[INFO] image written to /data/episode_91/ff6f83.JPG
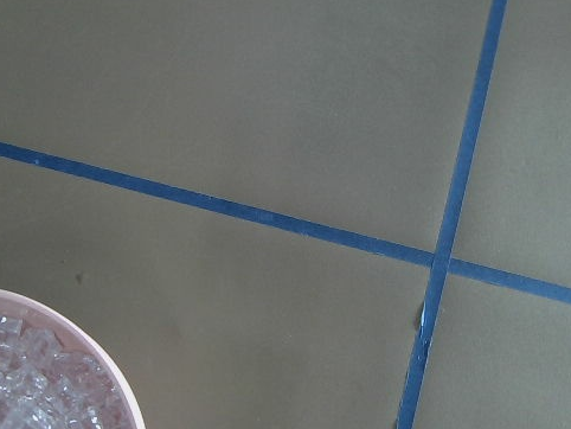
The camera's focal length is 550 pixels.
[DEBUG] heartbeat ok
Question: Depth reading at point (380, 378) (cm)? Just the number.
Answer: 35.4

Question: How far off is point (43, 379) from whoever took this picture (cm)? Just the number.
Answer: 31.2

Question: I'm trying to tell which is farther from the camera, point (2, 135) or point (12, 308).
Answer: point (2, 135)

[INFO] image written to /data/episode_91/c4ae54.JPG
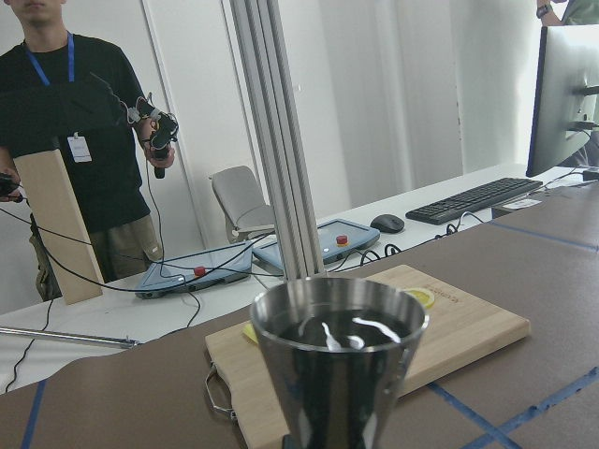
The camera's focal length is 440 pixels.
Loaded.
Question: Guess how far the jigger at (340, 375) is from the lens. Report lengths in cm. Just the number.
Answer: 16.6

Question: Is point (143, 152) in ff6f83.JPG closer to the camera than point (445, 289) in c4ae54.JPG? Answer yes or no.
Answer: Yes

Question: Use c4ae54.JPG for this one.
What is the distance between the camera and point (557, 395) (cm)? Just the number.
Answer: 39.6

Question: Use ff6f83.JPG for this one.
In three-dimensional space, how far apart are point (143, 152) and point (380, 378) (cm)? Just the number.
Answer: 22.4

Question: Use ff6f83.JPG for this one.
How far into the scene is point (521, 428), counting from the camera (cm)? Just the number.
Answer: 34.9

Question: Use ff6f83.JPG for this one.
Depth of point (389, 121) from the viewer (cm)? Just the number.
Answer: 39.2

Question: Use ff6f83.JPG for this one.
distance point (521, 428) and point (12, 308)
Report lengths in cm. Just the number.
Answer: 31.6

